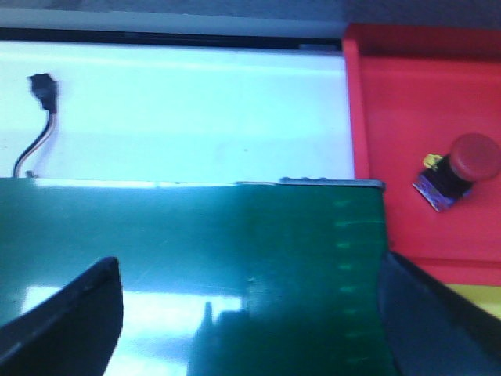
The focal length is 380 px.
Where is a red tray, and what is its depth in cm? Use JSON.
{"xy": [425, 84], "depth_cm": 40.0}
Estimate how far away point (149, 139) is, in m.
0.380
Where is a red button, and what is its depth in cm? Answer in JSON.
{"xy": [475, 153], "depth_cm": 29.0}
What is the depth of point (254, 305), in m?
0.258
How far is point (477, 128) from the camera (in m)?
0.383
